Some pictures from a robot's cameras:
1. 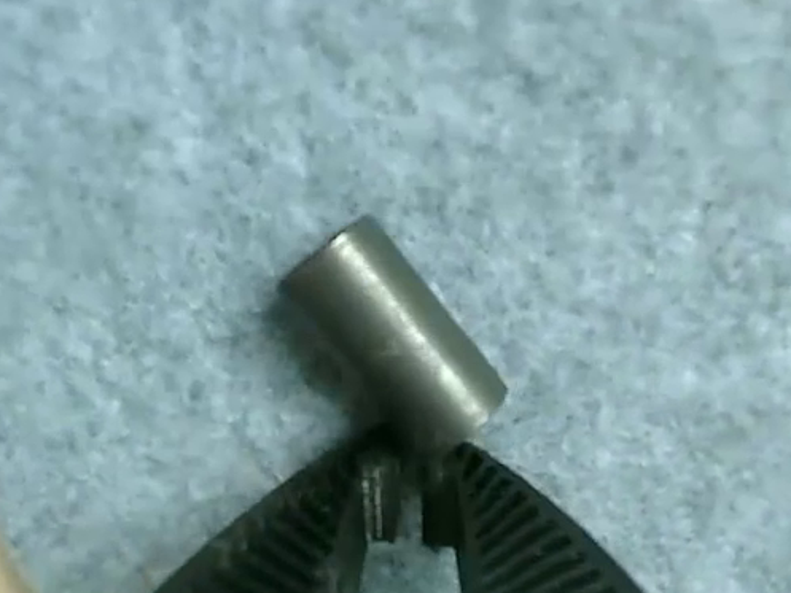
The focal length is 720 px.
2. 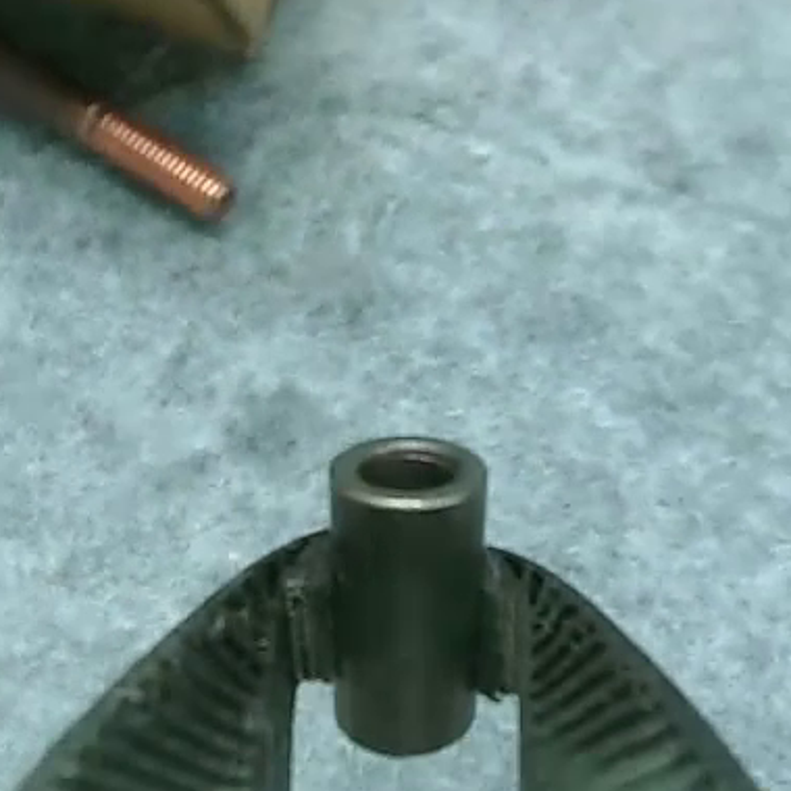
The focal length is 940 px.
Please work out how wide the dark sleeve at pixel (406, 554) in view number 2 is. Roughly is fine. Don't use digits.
two centimetres
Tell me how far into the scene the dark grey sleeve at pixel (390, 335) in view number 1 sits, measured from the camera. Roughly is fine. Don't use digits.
ten centimetres
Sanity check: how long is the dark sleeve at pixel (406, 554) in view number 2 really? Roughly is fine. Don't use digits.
four centimetres
